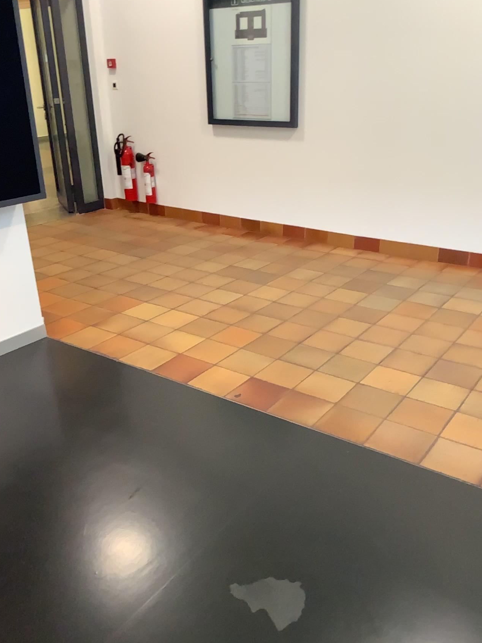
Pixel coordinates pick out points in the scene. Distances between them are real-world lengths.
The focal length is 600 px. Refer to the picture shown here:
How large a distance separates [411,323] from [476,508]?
172 centimetres

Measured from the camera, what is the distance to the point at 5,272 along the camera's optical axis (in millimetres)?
3368

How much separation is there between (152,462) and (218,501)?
380mm

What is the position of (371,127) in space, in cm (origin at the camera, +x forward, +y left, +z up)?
(490, -106, 158)

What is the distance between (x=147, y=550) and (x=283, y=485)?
23.2 inches

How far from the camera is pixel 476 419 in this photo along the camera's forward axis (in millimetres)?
2722

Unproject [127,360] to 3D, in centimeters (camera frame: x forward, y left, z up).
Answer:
(337, 64, -22)

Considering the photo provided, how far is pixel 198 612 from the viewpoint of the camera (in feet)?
5.88

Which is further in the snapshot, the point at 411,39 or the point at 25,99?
the point at 411,39

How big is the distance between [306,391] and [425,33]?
9.94 feet

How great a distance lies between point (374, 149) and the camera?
195 inches

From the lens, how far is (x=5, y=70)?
2.89m

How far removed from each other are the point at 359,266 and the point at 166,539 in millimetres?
3249

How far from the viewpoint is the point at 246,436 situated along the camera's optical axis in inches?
105

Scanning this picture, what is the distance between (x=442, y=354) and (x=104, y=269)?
8.90 ft

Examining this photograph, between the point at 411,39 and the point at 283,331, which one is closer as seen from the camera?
the point at 283,331

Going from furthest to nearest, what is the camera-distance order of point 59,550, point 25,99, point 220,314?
point 220,314, point 25,99, point 59,550

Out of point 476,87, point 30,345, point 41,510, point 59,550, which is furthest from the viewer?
point 476,87

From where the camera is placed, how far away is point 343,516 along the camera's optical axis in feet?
7.12

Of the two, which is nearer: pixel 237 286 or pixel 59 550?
pixel 59 550

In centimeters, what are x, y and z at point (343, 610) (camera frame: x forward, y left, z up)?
(179, -30, -86)

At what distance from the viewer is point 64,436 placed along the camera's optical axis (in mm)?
2673

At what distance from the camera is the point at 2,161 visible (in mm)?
2978
